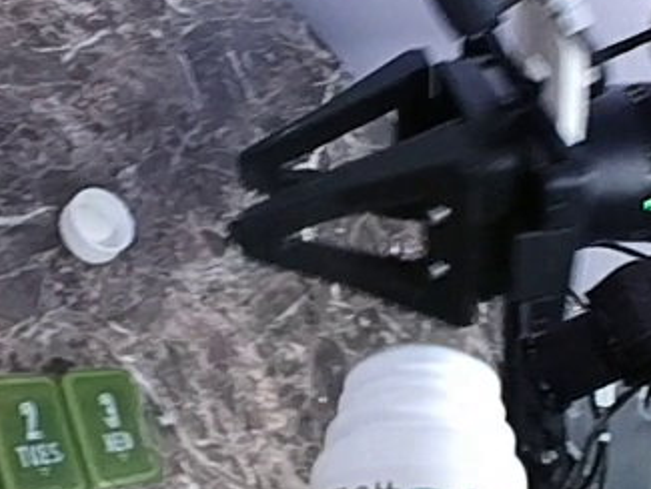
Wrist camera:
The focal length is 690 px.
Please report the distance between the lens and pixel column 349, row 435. 0.095 meters
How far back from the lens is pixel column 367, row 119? 0.236 meters
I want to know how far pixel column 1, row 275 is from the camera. 0.238 meters
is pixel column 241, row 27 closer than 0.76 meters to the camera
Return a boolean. true
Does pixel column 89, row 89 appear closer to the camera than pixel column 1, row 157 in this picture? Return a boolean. false
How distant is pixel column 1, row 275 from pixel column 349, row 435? 0.190 meters
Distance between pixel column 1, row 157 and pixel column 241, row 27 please 0.253 meters
